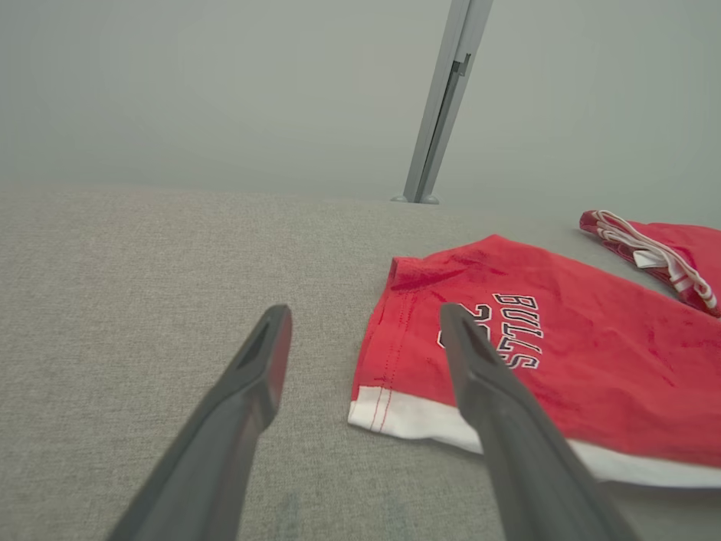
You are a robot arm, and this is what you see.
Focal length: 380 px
The z-distance from the camera to the surface at <511, 188> is 79.0 cm.
The distance of the surface at <211, 426> from the surface at <709, 96> is about 107.7 cm.
Looking at the surface at <211, 426> and the surface at <475, 105>, the one further back is the surface at <475, 105>.
From the viewpoint of this photo, the surface at <274, 341> is 8.8 cm away.
The surface at <149, 220> has a depth from the camera of 31.7 cm.
The surface at <597, 328> is at a depth of 22.0 cm.
The camera sees the surface at <709, 96> at a depth of 73.3 cm.
